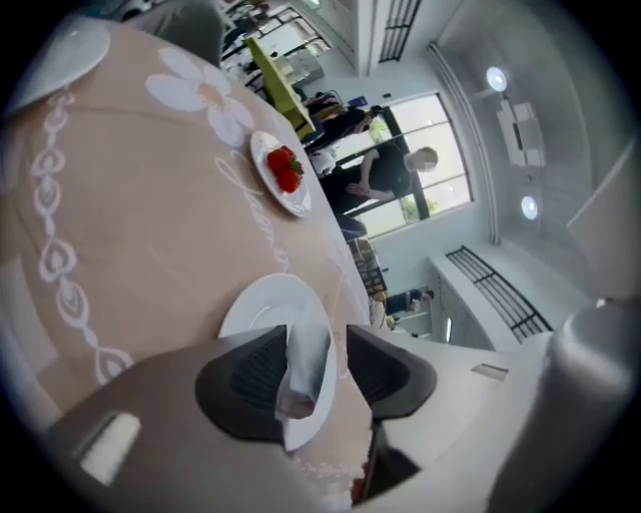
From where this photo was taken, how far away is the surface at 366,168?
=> ~109.3 centimeters
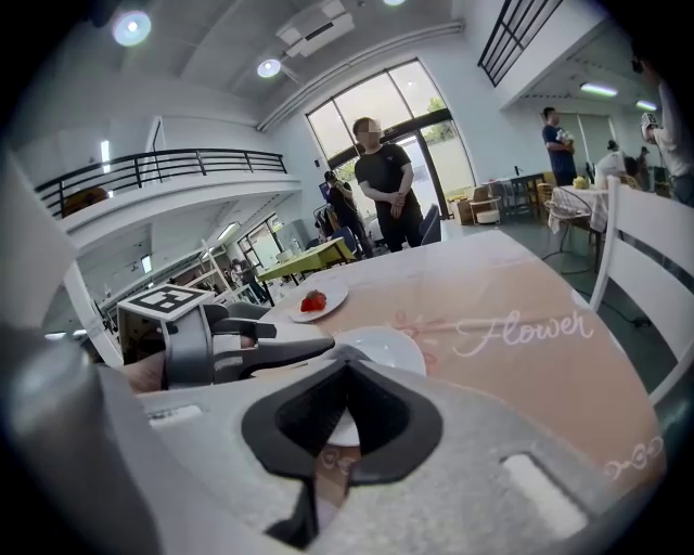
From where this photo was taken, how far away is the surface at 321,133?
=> ~344.1 centimeters
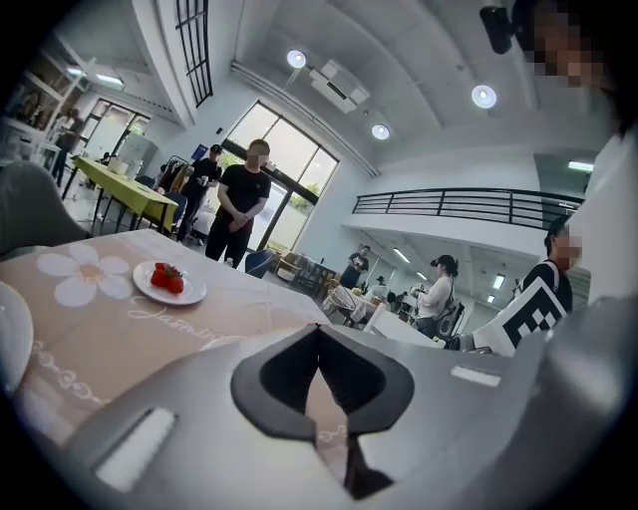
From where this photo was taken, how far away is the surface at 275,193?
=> ~418.1 centimeters
